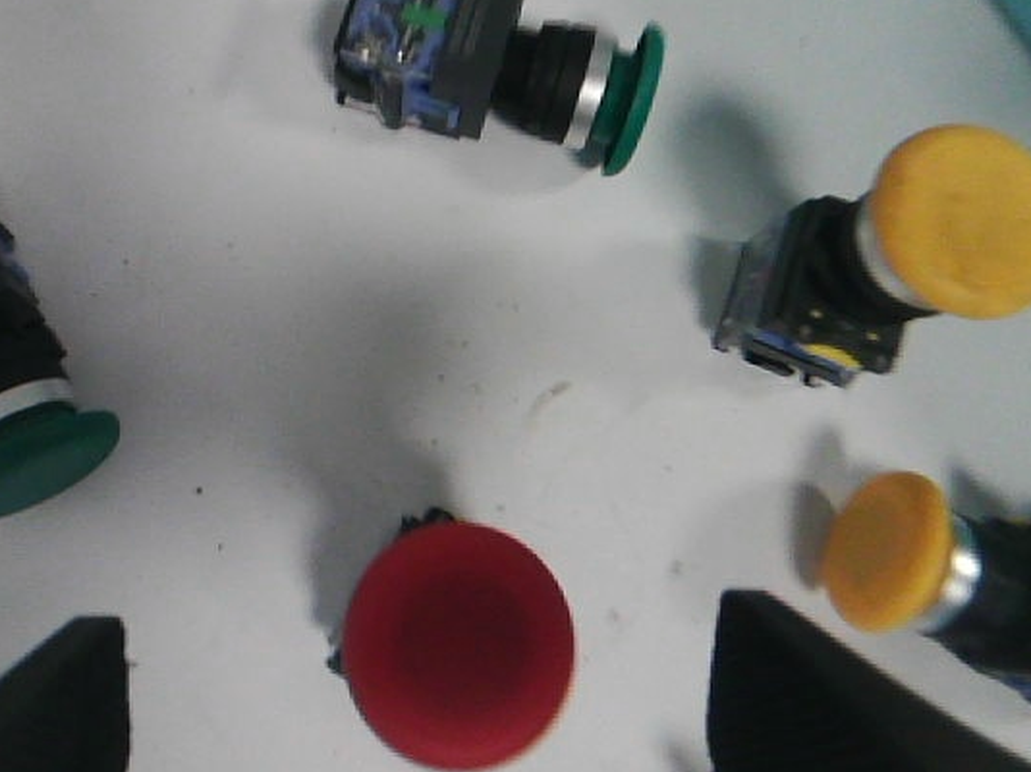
Question: Compared with 86mm, is the red button at pixel (x=458, y=626) wider? Return a boolean.
Answer: false

Question: For a robot that picked up the yellow button at pixel (x=966, y=203), which way would it carry it to reach the red button at pixel (x=458, y=626), left or right in the frame?
Answer: left

Question: To reach the red button at pixel (x=458, y=626) in this image, which way should the yellow button at pixel (x=966, y=203) go vertically?
Answer: down

